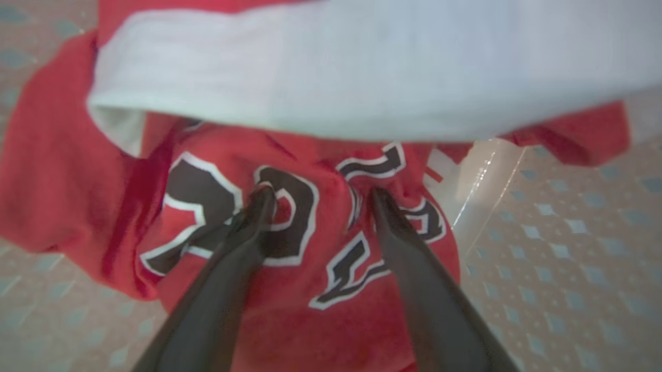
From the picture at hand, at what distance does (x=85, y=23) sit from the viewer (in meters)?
0.150
